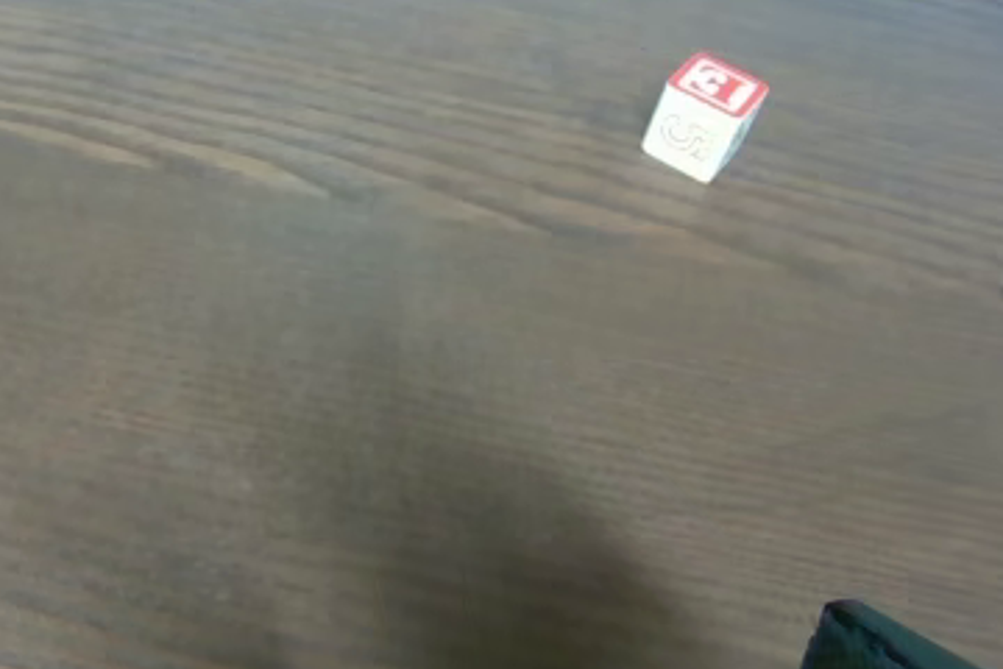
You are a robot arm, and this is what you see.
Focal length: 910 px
How wide is the white cube seen at [711, 101] from the gripper's point of view? (in cm) Reply in plain English.
Around 3.1 cm across.
How far is the white cube seen at [711, 101] from me, looking through this camera? (in cm) Reply in plain English.
It's 32.1 cm away.
